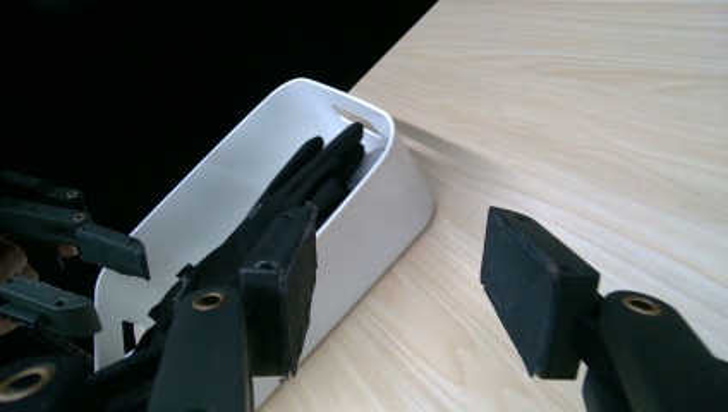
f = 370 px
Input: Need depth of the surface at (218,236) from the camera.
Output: Approx. 40.4 cm
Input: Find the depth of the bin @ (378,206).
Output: Approx. 25.2 cm
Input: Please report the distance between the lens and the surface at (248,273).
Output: Approx. 6.8 cm
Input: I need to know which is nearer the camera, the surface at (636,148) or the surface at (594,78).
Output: The surface at (636,148)
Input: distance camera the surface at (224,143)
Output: Approx. 37.1 cm
